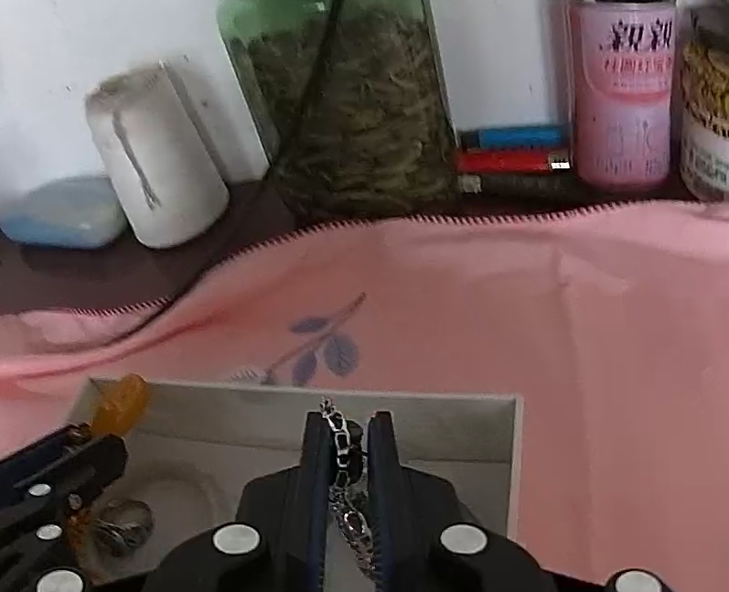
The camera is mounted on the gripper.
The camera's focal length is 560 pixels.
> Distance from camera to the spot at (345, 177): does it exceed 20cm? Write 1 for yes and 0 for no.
1
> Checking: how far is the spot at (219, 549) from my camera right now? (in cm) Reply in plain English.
The estimated depth of the spot at (219, 549) from the camera is 7.4cm.
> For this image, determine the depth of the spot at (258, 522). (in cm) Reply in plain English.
The depth of the spot at (258, 522) is 8.7cm.
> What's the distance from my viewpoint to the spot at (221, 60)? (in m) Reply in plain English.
The estimated depth of the spot at (221, 60) from the camera is 0.349m.
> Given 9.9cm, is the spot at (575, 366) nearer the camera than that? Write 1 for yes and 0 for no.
0
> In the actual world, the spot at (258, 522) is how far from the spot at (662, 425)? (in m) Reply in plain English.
The spot at (662, 425) lies at a distance from the spot at (258, 522) of about 0.181m.
